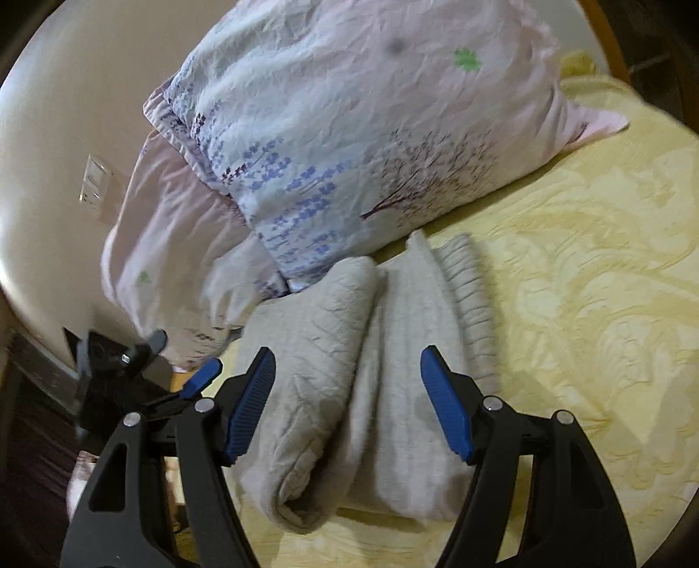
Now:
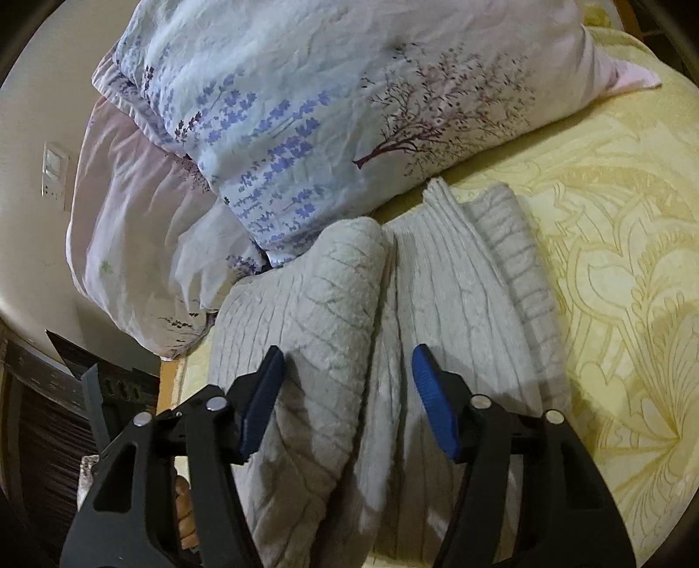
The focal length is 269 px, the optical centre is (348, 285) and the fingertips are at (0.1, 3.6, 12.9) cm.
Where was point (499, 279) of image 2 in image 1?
[449, 300]
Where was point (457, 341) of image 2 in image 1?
[416, 341]
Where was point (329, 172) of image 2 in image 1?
[341, 222]
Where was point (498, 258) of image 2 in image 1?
[452, 286]
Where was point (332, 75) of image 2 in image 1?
[346, 151]
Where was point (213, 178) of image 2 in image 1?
[251, 216]
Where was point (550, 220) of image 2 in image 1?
[500, 259]
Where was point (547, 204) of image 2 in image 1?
[500, 247]
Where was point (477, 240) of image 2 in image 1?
[438, 275]
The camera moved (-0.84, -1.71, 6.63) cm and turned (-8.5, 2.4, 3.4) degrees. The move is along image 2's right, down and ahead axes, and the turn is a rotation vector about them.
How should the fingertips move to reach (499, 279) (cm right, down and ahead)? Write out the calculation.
Match in image 1: (449, 300)
Lens distortion: too large to triangulate
Estimated depth ≈ 11.1 cm
Right of the camera ≈ 7.0 cm
Down from the camera ≈ -0.3 cm
Offset = (right, down, depth) − fingertips = (7.0, -0.3, 11.1) − (0.1, 3.6, 12.9) = (6.9, -3.9, -1.8) cm
Would the fingertips close on that exact spot? no
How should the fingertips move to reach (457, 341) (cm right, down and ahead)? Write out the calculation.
Match in image 1: (416, 341)
Lens distortion: too large to triangulate
Estimated depth ≈ 11.6 cm
Right of the camera ≈ 5.1 cm
Down from the camera ≈ 2.6 cm
Offset = (right, down, depth) − fingertips = (5.1, 2.6, 11.6) − (0.1, 3.6, 12.9) = (5.0, -1.0, -1.3) cm
Would the fingertips close on that exact spot? maybe
